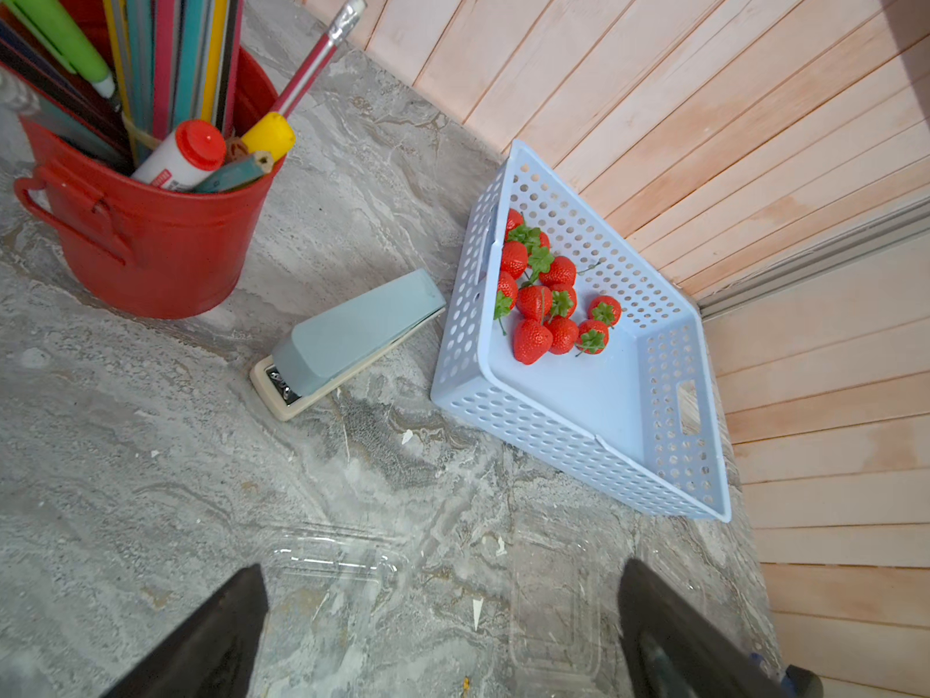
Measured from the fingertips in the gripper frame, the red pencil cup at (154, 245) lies 4.9 inches to the left, 2.0 inches up and 4.4 inches forward.
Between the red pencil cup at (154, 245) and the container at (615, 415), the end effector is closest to the red pencil cup.
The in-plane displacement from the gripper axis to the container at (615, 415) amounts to 8.2 inches to the right and 7.1 inches down.
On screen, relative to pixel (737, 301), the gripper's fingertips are lower.
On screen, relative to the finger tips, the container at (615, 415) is higher.
